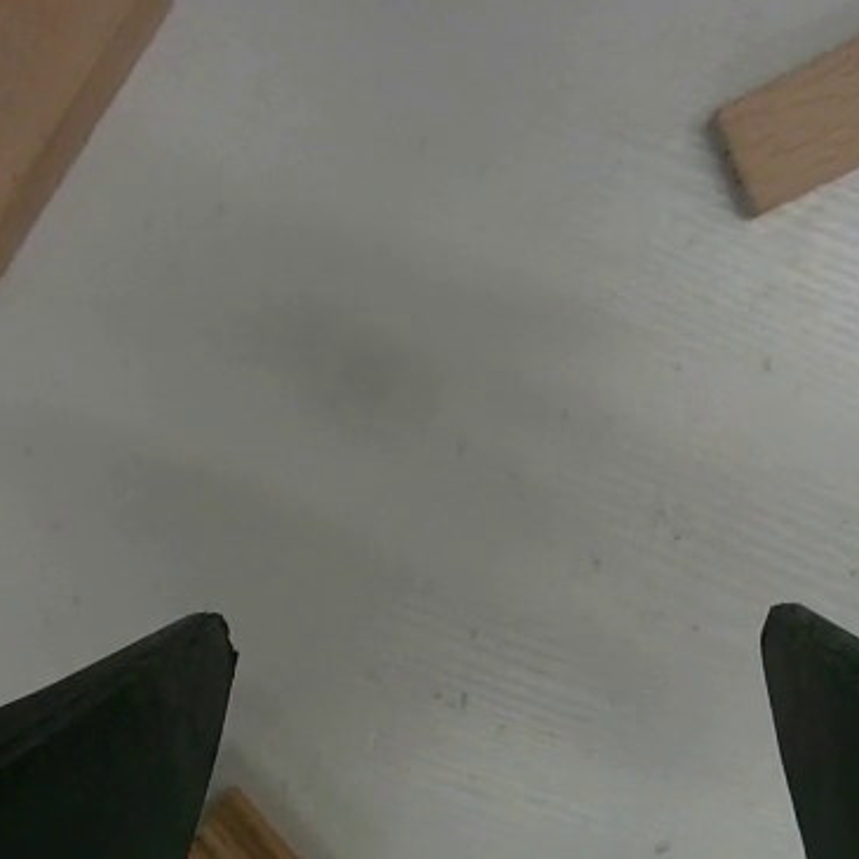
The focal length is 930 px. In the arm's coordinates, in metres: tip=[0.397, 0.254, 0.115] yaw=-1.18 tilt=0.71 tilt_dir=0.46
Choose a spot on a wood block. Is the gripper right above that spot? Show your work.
Wood block: at (62, 15)
Where the gripper would land: (529, 529)
Error right in the image ≈ -0.100 m
Error up in the image ≈ 0.118 m
Image right, in the arm's axes = (cos(yaw), sin(yaw)) = (cos(-1.18), sin(-1.18)) = (0.381, -0.925)
Image up, in the arm's axes = (-sin(yaw), cos(yaw)) = (0.925, 0.381)
Move = error right × image right + error up × image up = -0.100 × (0.381, -0.925) + 0.118 × (0.925, 0.381) = (0.071, 0.137) m
Goal = tip + move = (0.397, 0.254) + (0.071, 0.137) = (0.468, 0.391) m
Distance to move = √(0.071² + 0.137²) = 0.154 m
Lined up (within 0.02 m)? 0.154 ≥ 0.02, so no
